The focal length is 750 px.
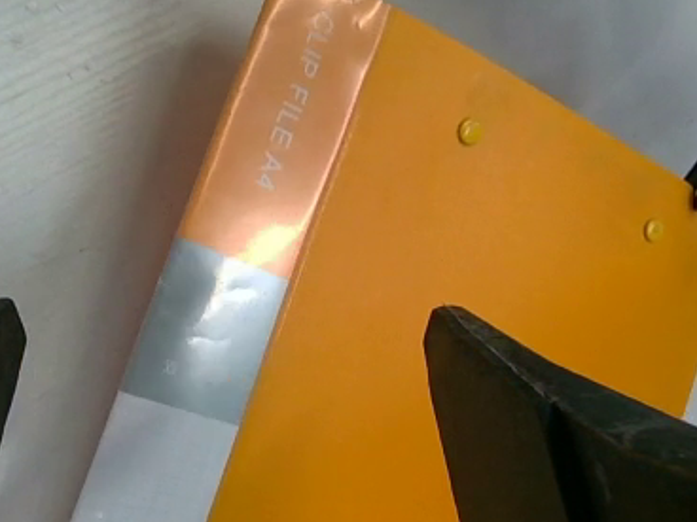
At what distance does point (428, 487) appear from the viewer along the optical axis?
0.767 ft

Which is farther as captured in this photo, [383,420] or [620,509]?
[383,420]

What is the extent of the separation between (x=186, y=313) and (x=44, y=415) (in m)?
0.064

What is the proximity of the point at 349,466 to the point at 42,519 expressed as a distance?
3.52 inches

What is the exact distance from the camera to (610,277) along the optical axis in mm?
266

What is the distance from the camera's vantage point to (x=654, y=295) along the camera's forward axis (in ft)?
0.916

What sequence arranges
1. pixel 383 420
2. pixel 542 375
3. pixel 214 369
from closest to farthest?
pixel 542 375
pixel 214 369
pixel 383 420

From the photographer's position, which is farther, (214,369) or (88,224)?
(88,224)

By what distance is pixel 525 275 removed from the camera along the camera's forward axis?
245 mm

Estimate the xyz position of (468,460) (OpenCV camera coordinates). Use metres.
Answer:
(0.019, 0.033, 0.127)

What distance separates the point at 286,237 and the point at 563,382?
0.323 ft

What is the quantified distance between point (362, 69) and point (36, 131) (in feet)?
0.313

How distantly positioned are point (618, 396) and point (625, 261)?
177 millimetres

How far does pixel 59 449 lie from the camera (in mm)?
208

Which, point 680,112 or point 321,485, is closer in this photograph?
point 321,485

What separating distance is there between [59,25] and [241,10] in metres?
0.065

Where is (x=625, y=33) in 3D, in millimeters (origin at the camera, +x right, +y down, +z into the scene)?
(138, -115, 391)

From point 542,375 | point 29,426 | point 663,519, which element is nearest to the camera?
point 663,519

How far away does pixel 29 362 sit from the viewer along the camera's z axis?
203 millimetres

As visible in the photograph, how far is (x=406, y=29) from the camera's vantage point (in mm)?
213

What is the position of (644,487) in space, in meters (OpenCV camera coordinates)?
(0.027, 0.021, 0.073)

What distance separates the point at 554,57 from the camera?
0.355 m

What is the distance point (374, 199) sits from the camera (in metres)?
0.213
